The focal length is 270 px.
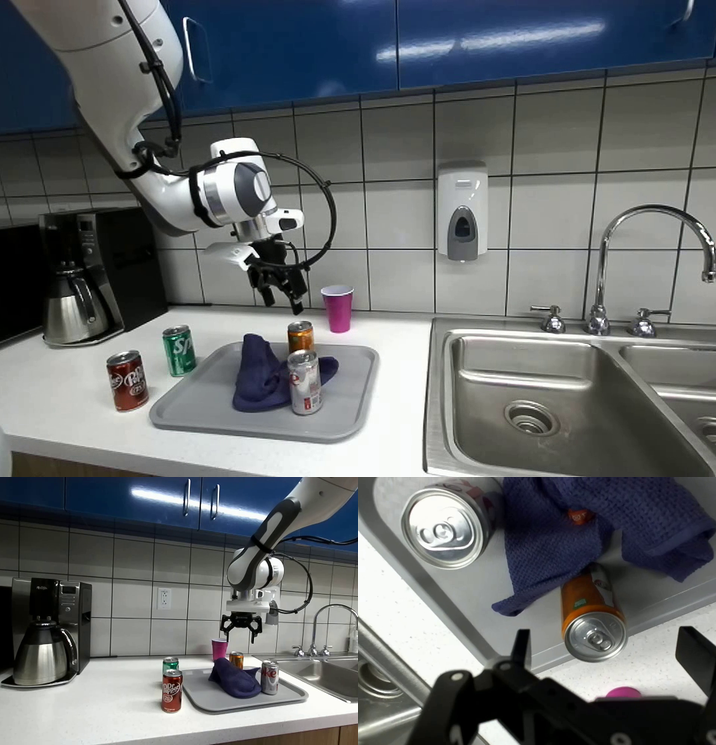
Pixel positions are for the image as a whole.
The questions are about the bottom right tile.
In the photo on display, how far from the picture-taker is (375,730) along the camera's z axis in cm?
68.8

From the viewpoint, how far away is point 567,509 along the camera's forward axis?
24.9 cm

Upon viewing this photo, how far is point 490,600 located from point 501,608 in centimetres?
6.3

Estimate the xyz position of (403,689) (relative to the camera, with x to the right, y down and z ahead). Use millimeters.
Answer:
(-204, 121, 433)

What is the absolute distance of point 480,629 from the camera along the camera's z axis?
359mm

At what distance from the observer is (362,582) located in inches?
13.18

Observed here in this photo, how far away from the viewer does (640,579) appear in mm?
307

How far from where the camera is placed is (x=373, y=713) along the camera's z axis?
0.675 metres

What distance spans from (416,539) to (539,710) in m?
0.155

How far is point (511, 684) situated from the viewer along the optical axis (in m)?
0.102

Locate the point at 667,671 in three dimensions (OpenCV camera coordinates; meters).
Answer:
(0.189, 0.087, 0.383)

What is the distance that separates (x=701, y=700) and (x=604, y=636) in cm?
29.7

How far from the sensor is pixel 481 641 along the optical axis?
1.195 feet

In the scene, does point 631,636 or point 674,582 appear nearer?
point 674,582

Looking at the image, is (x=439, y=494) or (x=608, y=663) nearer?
(x=439, y=494)

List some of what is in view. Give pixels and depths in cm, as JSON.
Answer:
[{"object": "orange can", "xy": [588, 596], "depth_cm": 23.3}, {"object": "crumpled purple cloth", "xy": [550, 544], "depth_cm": 28.6}, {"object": "silver Coke can", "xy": [442, 529], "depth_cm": 18.5}]

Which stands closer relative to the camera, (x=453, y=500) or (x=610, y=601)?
(x=453, y=500)

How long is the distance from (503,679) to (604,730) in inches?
1.86
